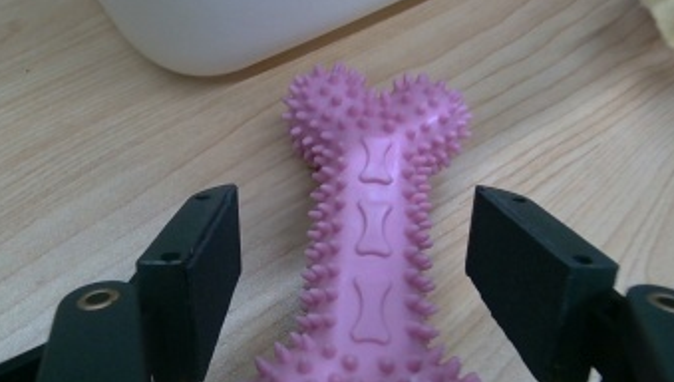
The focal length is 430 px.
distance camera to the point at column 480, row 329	5.0 inches
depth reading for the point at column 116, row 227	5.2 inches
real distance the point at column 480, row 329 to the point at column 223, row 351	2.9 inches
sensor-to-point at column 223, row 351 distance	4.6 inches
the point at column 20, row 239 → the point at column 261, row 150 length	3.2 inches
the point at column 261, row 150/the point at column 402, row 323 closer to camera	The point at column 402, row 323
